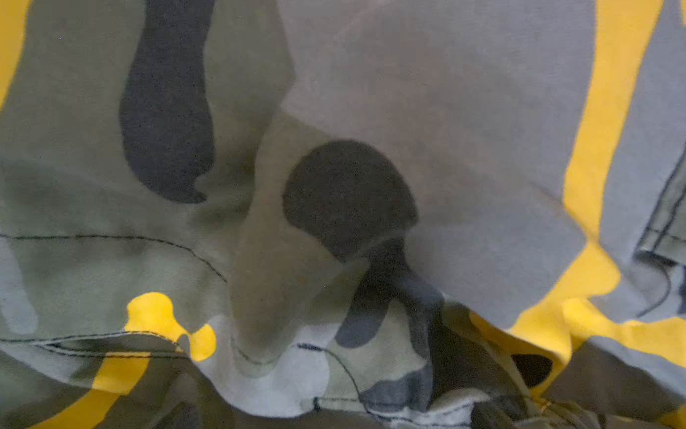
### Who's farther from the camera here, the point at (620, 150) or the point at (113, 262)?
point at (113, 262)

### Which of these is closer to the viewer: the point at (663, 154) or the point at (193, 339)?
point at (663, 154)

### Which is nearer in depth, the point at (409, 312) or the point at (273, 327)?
point at (273, 327)

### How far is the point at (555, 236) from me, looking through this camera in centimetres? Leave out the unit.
8.4

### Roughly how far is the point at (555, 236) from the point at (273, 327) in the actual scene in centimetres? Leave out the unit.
7.7

